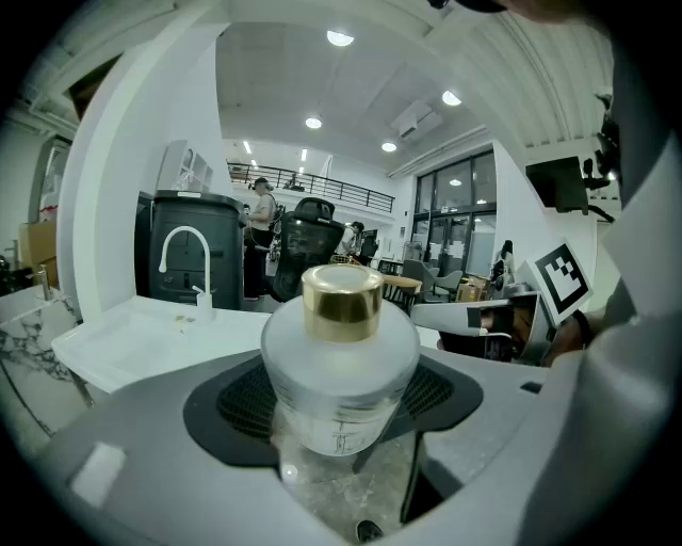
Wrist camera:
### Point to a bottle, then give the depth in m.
(339, 351), 0.05 meters

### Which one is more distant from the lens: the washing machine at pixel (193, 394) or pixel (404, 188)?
This image doesn't seem to have a washing machine in it.

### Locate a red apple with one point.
I can't answer that: there isn't a red apple in the photo.

